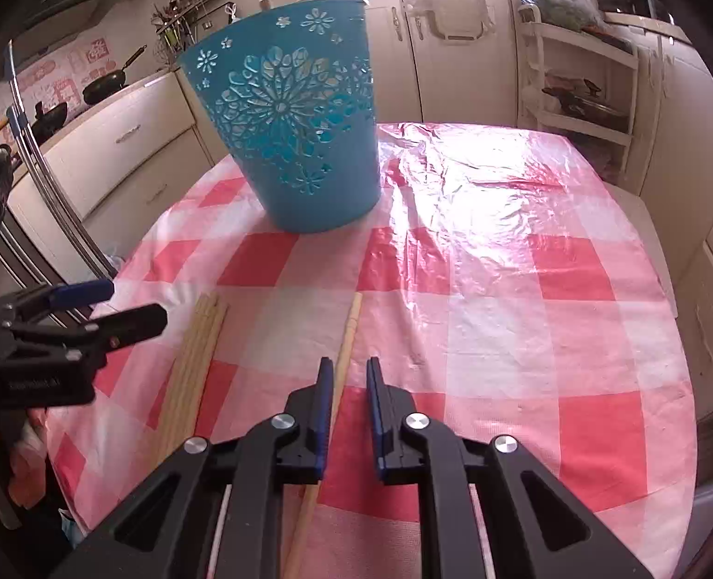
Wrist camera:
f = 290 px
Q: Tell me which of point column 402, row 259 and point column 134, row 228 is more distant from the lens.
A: Point column 134, row 228
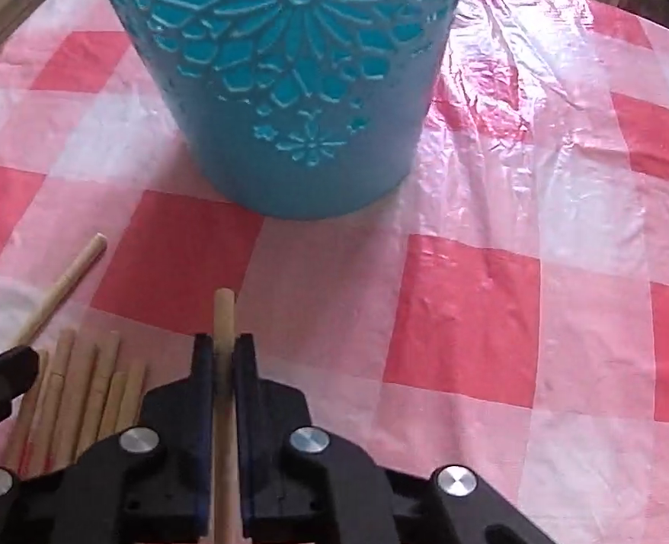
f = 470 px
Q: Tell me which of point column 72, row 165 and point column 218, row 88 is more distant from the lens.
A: Point column 72, row 165
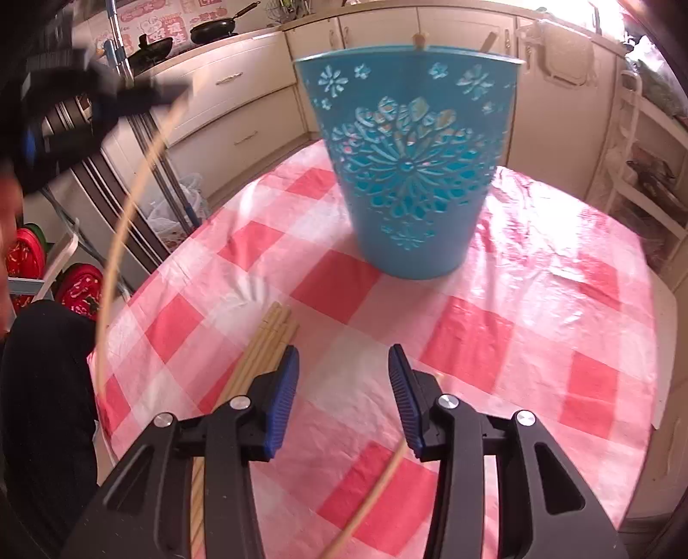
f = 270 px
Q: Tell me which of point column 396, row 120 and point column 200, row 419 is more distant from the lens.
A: Point column 396, row 120
